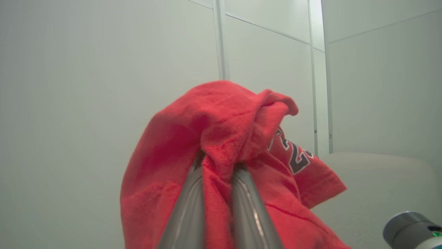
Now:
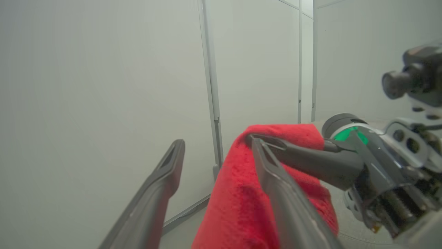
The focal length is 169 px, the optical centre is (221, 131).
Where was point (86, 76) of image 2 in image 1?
[113, 113]
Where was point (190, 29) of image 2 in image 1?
[209, 68]
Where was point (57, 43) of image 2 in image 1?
[90, 83]
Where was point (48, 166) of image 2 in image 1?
[69, 199]
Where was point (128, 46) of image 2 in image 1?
[153, 85]
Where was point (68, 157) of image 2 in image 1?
[88, 190]
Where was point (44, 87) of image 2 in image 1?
[74, 123]
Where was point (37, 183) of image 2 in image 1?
[56, 216]
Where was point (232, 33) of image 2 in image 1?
[248, 70]
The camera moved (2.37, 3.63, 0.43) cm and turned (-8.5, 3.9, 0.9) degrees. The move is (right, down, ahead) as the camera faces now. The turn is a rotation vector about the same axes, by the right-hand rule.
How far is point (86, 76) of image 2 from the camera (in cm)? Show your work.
In image 1: (113, 113)
Lens distortion: too large to triangulate
Depth by eye: about 51.5 cm
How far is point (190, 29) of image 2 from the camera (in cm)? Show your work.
In image 1: (209, 68)
Lens distortion: small
With the camera's turn undone = (209, 68) rotated by (8.5, -3.9, -0.9) degrees = (195, 37)
Disparity in y = 37 - 29 = 8 px, too small to triangulate
Depth by eye: about 74.3 cm
